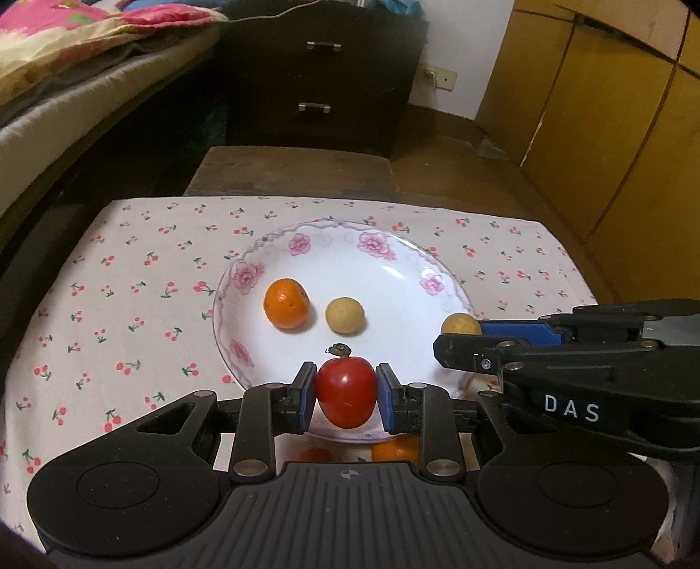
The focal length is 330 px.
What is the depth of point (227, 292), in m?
0.214
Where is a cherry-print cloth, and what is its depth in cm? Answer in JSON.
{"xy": [120, 338], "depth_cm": 20.1}
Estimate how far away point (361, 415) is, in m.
0.140
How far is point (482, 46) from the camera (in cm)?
97.5
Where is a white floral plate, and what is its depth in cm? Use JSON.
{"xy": [407, 291], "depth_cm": 27.2}
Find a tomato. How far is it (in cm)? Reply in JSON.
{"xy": [346, 382], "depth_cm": 13.9}
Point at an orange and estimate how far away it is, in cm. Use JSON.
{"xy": [285, 303], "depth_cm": 21.4}
